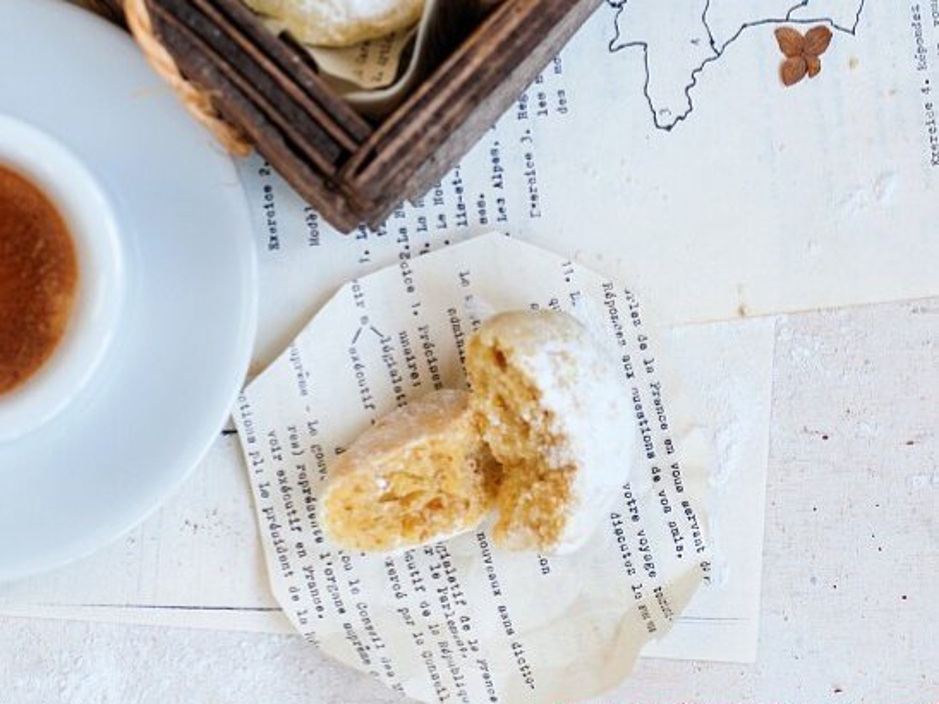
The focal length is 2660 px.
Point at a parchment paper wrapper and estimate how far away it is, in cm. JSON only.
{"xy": [469, 581], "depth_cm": 53.5}
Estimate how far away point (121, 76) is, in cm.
51.4
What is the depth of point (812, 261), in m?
0.542
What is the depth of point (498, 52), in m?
0.467
